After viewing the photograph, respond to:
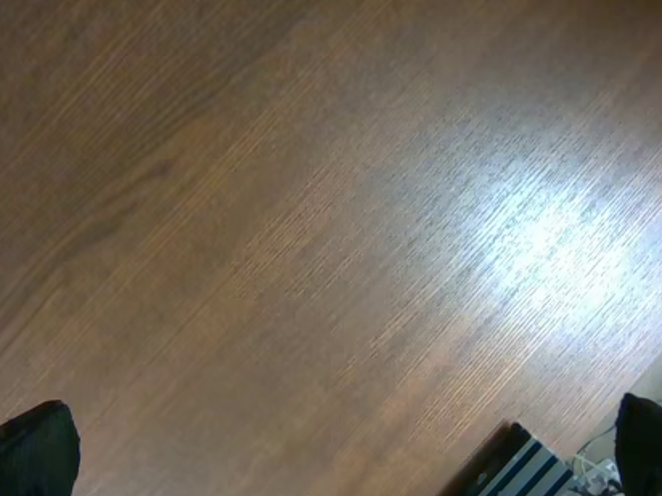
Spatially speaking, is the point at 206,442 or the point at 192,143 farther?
the point at 206,442

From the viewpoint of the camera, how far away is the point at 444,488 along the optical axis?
413 millimetres

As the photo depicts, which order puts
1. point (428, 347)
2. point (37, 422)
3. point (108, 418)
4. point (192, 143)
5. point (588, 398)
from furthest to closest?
point (588, 398) > point (428, 347) > point (108, 418) > point (192, 143) > point (37, 422)

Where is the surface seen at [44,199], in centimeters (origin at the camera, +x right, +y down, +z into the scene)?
(-17.5, -3.0, 31.5)

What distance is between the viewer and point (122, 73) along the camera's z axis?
309 mm

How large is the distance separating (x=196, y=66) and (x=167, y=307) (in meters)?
0.155

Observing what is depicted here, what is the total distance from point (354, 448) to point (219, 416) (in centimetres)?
10.4

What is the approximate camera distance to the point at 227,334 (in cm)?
35.4

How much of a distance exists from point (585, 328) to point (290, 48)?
304 millimetres

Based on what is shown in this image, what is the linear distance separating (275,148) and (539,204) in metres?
0.195

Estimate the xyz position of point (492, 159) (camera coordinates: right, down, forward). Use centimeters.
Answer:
(11.3, -6.2, 36.5)

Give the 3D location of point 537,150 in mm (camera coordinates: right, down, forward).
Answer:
(147, -70, 371)

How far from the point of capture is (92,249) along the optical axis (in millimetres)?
326

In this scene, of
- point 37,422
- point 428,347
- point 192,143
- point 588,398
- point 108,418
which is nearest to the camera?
point 37,422

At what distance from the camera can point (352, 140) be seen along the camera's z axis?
0.344 meters

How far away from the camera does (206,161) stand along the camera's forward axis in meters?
0.329

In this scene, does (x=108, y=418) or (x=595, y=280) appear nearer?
(x=108, y=418)

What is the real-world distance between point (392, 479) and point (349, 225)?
0.202 m

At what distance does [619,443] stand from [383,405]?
1.027 feet

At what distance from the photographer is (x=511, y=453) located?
1.323 ft

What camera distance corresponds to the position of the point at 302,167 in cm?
34.1

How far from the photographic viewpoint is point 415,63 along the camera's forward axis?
1.121ft

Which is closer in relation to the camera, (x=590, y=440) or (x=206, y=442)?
(x=206, y=442)
